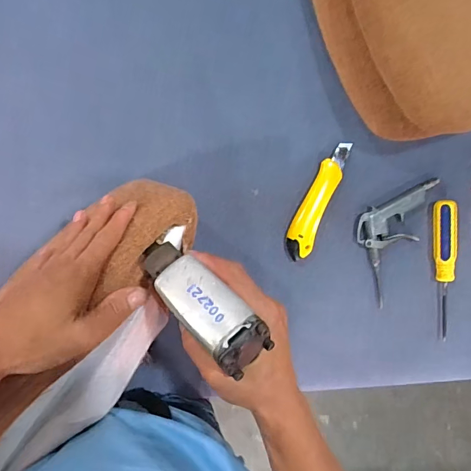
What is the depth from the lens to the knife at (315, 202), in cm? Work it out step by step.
Edges: (340, 142), (291, 260)
True size across the line of sight ≈ 17.1 cm
Size in pixels = √((340 - 291)² + (260 - 142)²) = 128 px
Focal length ≈ 410 px
Distance = focal length × true size / size in pixels = 410 × 17.1 / 128 = 54.8 cm
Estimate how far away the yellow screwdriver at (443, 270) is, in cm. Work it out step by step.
Edges: (445, 199), (445, 339)
True size across the line of sight ≈ 19.9 cm
Size in pixels = 339 - 199 = 140 px
Distance = focal length × true size / size in pixels = 410 × 19.9 / 140 = 58.3 cm
